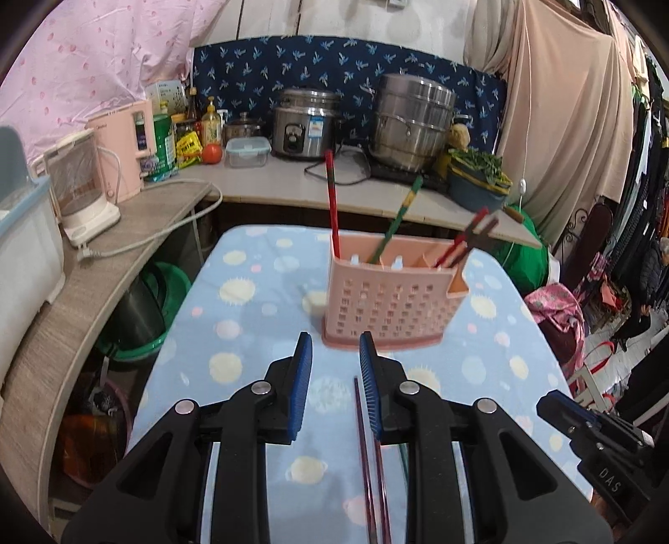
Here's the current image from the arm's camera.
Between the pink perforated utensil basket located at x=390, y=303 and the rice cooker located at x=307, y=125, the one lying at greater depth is the rice cooker.
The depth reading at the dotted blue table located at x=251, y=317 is 36.7 cm.
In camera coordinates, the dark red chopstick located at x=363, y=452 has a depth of 23.6 cm.
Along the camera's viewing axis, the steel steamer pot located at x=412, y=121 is 65.8 cm out.
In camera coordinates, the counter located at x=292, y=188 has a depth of 65.2 cm.
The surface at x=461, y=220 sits 67.0 cm from the camera.
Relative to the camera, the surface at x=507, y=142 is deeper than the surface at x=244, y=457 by 81.4 cm.
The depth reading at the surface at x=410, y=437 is 6.2 cm.
